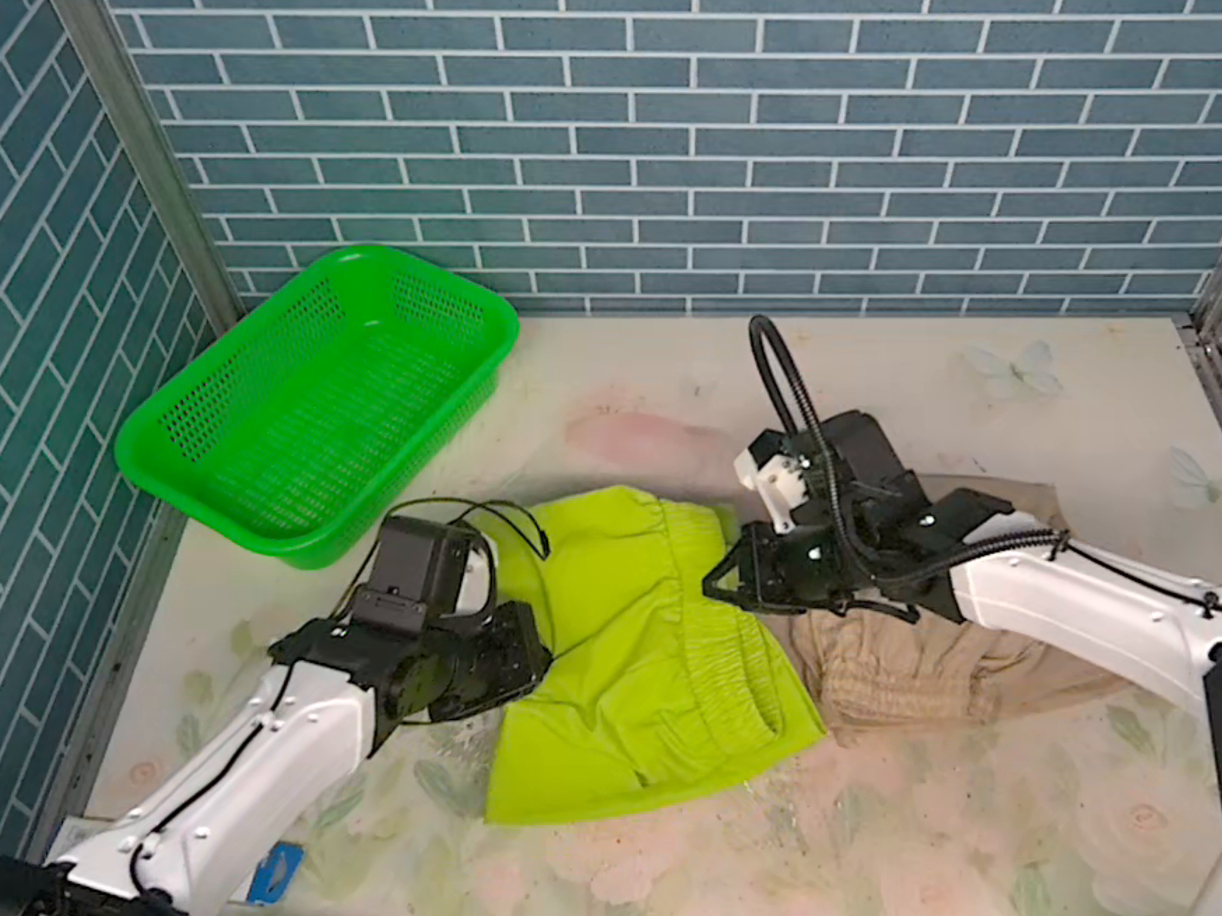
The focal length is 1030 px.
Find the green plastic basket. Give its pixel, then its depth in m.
(308, 409), 1.158 m
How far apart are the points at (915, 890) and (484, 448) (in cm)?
61.0
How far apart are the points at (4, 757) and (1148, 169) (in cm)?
123.7
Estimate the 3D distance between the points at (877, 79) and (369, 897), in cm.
87.9
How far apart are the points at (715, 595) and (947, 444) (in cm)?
39.5
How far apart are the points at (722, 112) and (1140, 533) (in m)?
0.615
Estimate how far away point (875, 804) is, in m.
0.876
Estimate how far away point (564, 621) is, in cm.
88.2
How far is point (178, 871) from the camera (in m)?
0.448
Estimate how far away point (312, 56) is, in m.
1.024
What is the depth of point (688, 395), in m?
1.177
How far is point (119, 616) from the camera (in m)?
1.041
